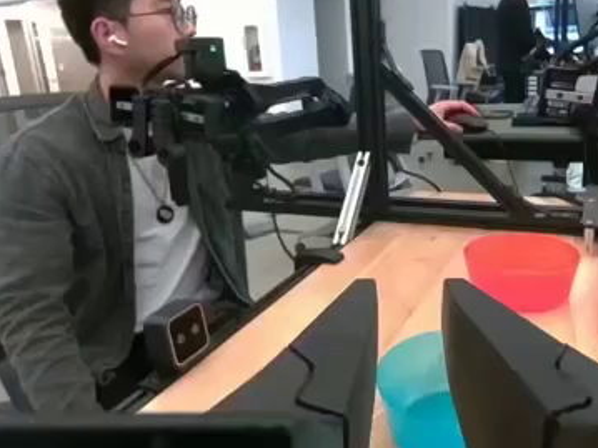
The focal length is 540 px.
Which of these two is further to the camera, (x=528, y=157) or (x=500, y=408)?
(x=528, y=157)

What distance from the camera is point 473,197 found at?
32.29 inches

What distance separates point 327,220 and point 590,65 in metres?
0.454

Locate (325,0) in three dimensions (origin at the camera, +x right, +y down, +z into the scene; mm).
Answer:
(248, -2021, 4817)

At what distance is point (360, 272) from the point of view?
0.628 meters

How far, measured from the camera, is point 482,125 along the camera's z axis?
1.145 meters

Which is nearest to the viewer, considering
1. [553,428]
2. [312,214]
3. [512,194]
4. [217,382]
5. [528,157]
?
[553,428]

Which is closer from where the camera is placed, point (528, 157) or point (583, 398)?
point (583, 398)

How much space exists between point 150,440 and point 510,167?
1.155 meters

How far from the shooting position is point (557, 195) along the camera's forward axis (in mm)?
800

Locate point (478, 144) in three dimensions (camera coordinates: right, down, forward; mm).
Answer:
(385, -171, 1112)

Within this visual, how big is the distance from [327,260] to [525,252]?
23.7 cm

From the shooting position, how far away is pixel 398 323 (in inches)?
19.77

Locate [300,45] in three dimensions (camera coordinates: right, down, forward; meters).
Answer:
(0.024, -1.572, 4.738)

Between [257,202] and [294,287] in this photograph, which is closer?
[294,287]

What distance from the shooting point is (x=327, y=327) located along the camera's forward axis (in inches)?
3.22

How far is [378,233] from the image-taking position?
0.747 m

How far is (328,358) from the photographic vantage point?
2.83 inches

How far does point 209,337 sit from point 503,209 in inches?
18.15

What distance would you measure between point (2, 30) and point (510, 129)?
472.2 centimetres

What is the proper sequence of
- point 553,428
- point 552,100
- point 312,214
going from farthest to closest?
point 312,214 > point 552,100 > point 553,428

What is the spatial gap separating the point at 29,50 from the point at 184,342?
16.292 ft

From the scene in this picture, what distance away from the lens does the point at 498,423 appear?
7.5 centimetres
